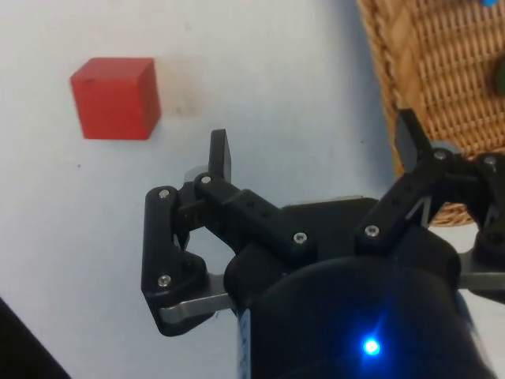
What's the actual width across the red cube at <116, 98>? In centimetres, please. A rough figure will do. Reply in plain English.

Probably around 6 cm.

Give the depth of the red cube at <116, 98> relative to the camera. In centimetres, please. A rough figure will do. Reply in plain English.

Looks like 35 cm.

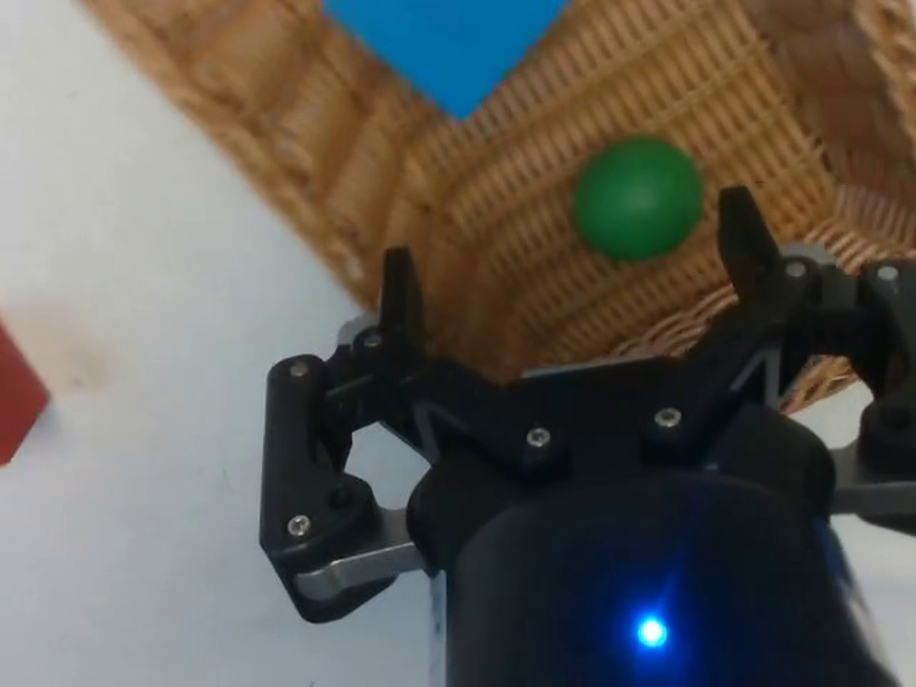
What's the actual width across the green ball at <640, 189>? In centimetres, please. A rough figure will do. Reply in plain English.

Probably around 4 cm.

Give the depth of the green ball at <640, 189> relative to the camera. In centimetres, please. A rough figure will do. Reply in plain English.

Looks like 29 cm.

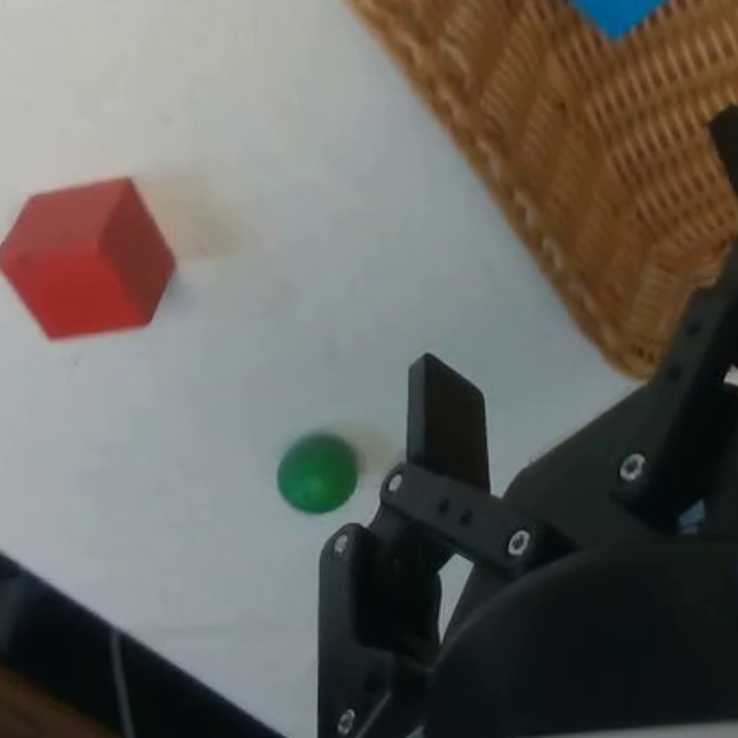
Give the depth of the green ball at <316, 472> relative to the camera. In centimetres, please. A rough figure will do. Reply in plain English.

Looks like 56 cm.

